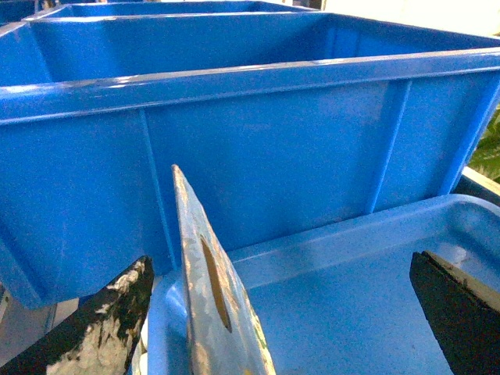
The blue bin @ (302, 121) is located 14.9 centimetres from the end effector's fingertips.
